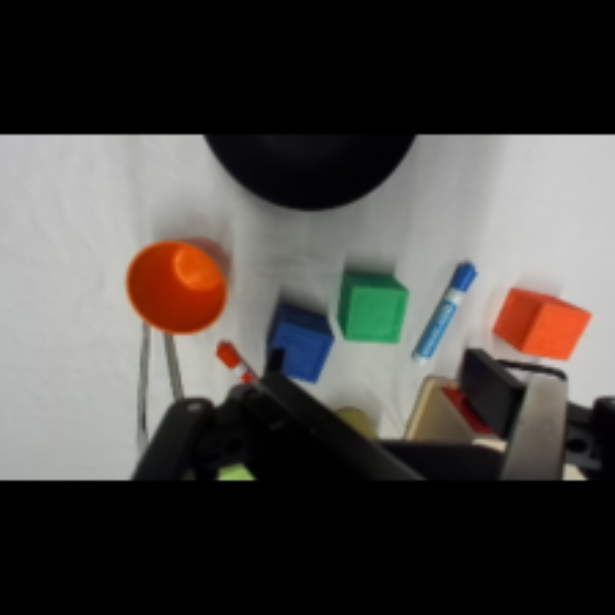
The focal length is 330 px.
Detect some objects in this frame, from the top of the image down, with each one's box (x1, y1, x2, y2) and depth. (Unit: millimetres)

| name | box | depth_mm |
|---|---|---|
| black bowl | [206, 135, 415, 211] | 307 |
| orange cup | [126, 242, 228, 335] | 330 |
| blue marker | [415, 264, 478, 365] | 348 |
| green cube | [338, 275, 409, 343] | 316 |
| orange cube | [494, 288, 593, 360] | 331 |
| blue cube | [269, 305, 335, 384] | 325 |
| metal tongs | [137, 324, 184, 456] | 379 |
| red marker | [217, 340, 258, 384] | 365 |

